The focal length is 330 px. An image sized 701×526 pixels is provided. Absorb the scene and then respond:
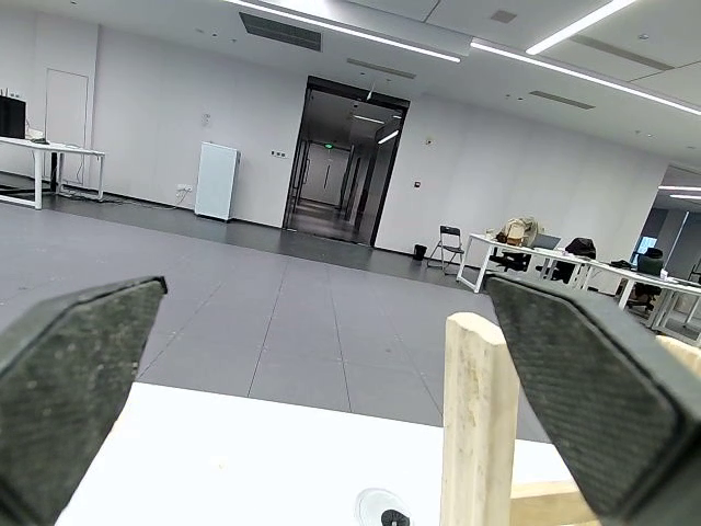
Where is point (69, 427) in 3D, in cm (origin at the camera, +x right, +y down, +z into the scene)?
(-5.8, 3.3, 7.0)

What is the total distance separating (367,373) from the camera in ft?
5.873

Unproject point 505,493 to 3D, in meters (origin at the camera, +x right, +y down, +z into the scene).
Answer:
(0.093, 0.127, 0.193)

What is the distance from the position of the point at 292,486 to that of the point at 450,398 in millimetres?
218

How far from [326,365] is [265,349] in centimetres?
34.4

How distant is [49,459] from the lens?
0.066m

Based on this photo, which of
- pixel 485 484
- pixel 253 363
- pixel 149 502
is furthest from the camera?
pixel 253 363

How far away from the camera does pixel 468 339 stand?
18.6 cm

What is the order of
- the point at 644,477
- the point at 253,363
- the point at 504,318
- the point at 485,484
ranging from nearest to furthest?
the point at 644,477 < the point at 504,318 < the point at 485,484 < the point at 253,363

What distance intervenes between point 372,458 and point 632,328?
1.245ft

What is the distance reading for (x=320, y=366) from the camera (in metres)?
1.751

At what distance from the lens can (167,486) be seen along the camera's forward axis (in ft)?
0.995

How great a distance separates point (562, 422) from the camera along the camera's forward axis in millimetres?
74

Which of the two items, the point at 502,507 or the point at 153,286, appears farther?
the point at 502,507

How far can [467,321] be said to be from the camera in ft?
0.644

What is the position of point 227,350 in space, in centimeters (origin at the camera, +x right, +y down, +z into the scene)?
(-60.5, 38.7, 170.5)

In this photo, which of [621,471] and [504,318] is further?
[504,318]

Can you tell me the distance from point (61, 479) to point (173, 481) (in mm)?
298

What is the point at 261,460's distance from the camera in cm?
35.0

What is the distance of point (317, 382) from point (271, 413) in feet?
4.065

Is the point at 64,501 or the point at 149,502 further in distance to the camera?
the point at 149,502

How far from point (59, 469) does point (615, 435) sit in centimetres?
11.3

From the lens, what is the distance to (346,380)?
1685 millimetres
